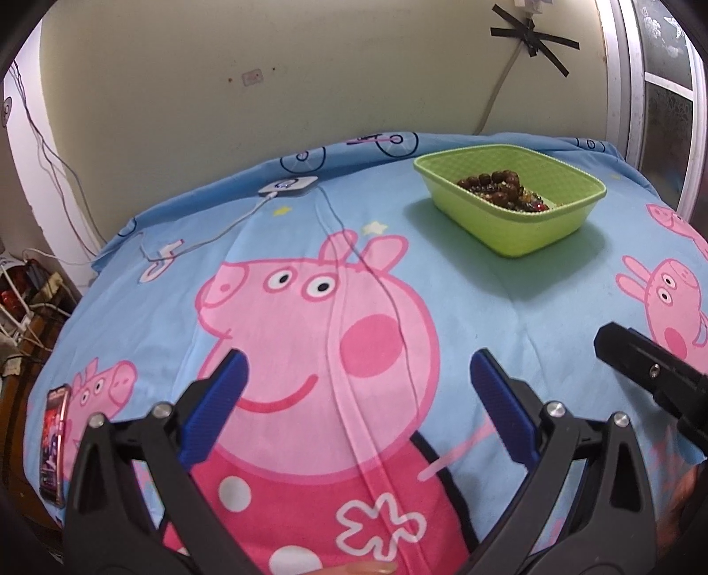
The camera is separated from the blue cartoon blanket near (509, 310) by 0.169 meters.
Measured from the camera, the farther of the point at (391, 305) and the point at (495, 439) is the point at (391, 305).
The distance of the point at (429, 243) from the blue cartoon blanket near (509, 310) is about 0.100 meters.
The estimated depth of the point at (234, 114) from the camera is 0.368 meters.
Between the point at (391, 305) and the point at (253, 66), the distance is 0.428 meters.
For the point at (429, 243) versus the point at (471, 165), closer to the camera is the point at (429, 243).
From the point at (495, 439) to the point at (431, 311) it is 0.098 meters.
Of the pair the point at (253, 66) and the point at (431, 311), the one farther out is the point at (253, 66).
